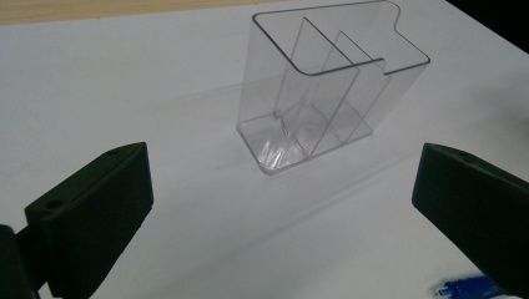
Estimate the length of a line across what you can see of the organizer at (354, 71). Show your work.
Physical size ≈ 14.1 cm
Edges: (240, 104), (402, 37)
Size in pixels = √((402 − 240)² + (104 − 37)²) = 175 px
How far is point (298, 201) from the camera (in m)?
0.208
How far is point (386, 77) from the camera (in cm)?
18.1
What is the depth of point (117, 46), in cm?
27.3
